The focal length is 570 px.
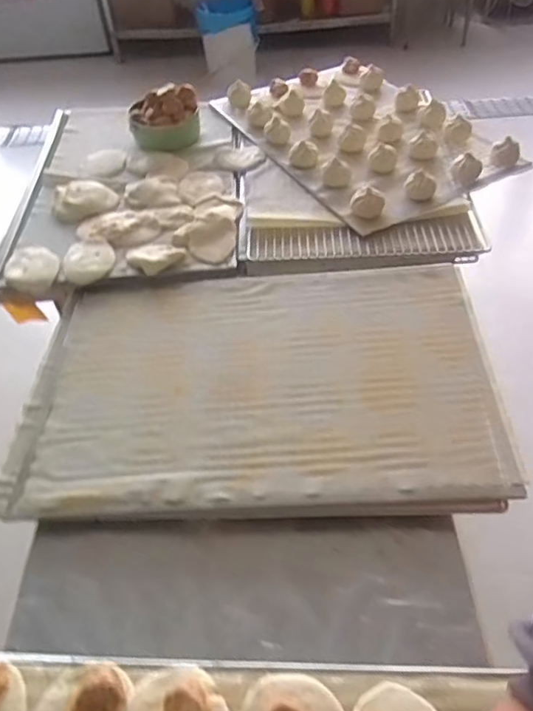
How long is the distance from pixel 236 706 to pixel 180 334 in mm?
493

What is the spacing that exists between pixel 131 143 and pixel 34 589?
35.11 inches

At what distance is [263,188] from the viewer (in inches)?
41.69

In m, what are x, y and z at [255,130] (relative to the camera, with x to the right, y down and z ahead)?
(-0.023, -0.479, 1.199)

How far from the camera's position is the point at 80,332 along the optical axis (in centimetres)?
87.2

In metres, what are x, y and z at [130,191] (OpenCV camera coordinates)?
(-0.255, -0.310, 1.071)

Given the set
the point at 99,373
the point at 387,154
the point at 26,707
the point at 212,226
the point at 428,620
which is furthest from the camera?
the point at 387,154

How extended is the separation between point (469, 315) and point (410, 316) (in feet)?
0.27

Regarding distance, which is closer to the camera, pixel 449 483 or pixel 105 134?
pixel 449 483

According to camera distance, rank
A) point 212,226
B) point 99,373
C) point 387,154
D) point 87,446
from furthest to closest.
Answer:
1. point 387,154
2. point 212,226
3. point 99,373
4. point 87,446

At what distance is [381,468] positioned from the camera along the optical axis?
0.67 m

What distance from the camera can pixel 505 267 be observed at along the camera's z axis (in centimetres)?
202.2

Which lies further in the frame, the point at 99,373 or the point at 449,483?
the point at 99,373

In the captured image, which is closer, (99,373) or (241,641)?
(241,641)

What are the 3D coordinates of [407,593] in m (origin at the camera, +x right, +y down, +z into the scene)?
(0.150, 0.251, 0.600)

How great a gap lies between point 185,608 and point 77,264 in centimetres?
56.6

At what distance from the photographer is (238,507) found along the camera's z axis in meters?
0.65

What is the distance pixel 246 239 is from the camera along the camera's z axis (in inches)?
38.34

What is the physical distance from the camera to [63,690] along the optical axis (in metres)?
0.52

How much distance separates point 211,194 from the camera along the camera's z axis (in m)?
1.05

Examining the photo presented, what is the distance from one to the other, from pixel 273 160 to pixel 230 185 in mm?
107

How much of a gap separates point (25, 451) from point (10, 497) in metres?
0.06

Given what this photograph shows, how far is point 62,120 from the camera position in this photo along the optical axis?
1298 mm
